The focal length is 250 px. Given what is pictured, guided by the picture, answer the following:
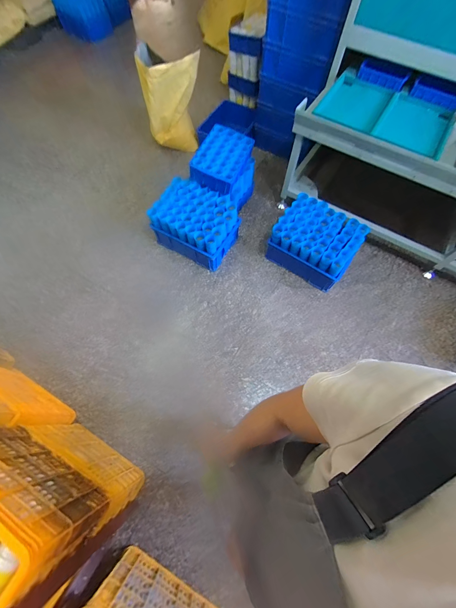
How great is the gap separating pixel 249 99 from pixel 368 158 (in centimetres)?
138.1

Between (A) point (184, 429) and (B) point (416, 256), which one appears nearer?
(A) point (184, 429)

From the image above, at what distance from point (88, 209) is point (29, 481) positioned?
178.5 cm

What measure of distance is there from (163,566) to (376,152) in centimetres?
209.9

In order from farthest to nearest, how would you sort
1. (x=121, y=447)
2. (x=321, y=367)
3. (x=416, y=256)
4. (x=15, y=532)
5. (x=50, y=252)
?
1. (x=50, y=252)
2. (x=416, y=256)
3. (x=321, y=367)
4. (x=121, y=447)
5. (x=15, y=532)

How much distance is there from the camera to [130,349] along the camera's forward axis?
140.1 centimetres

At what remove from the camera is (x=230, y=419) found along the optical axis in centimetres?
125.9

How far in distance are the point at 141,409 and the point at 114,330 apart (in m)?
0.461

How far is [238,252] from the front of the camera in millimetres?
1636

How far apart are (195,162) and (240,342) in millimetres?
1060

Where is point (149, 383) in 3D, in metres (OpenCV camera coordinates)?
(-0.416, 0.420, 1.340)

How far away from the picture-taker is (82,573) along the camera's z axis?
84.2 centimetres

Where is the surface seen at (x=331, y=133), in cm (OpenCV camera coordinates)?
(51.4, -84.9, 126.7)

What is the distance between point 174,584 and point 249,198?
207.9cm

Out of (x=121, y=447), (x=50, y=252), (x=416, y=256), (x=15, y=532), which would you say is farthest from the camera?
(x=50, y=252)

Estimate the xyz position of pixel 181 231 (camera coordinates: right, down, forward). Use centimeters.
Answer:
(-26.1, -40.8, 143.1)

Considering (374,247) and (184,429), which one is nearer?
(184,429)

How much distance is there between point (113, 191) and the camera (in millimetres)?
1928

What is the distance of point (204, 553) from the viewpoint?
110.0 cm

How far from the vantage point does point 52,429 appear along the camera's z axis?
1.034 metres

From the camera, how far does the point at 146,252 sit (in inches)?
64.66

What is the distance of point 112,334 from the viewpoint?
1.435 m

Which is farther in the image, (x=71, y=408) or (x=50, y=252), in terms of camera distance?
(x=50, y=252)
